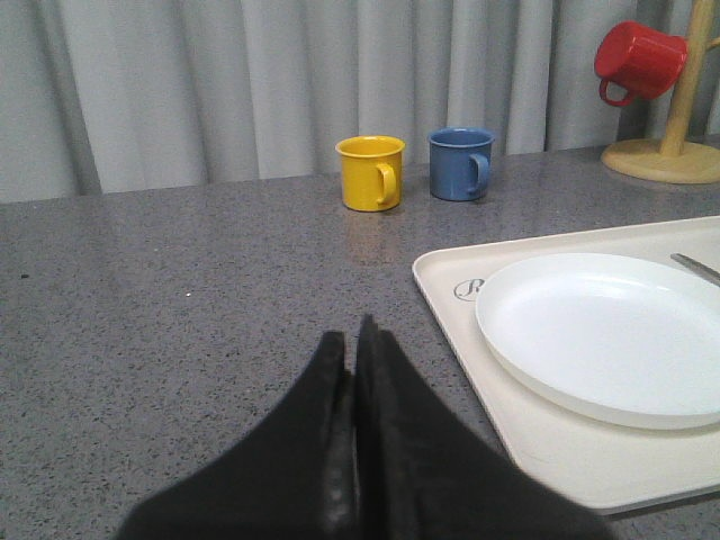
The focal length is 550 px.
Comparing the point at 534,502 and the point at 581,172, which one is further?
the point at 581,172

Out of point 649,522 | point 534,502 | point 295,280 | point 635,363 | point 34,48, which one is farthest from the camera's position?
point 34,48

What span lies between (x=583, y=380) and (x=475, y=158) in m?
0.310

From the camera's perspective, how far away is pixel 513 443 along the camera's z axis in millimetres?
300

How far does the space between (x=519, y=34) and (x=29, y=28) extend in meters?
0.584

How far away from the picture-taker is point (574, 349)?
374 mm

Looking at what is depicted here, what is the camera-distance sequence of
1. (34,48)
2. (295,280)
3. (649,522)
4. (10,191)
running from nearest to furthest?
(649,522)
(295,280)
(34,48)
(10,191)

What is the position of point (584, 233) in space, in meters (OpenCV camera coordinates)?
(0.207, -0.011, 0.514)

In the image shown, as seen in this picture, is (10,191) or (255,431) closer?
(255,431)

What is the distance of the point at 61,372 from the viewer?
38.1 centimetres

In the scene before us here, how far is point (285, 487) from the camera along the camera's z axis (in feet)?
0.205

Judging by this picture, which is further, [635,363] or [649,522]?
[635,363]

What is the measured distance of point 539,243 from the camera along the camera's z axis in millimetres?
507

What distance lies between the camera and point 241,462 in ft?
0.225

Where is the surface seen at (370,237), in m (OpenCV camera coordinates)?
(0.010, -0.007, 0.555)

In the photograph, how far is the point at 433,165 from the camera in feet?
2.112

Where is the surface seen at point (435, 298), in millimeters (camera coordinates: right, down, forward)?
(60, 43, 440)

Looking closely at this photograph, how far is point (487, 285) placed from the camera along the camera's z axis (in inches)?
16.45

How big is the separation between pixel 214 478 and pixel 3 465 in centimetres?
32.1

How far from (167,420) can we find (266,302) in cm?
13.6

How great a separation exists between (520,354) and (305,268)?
21.1 centimetres

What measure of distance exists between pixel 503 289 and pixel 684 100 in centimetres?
42.9

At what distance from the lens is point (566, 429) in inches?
12.36
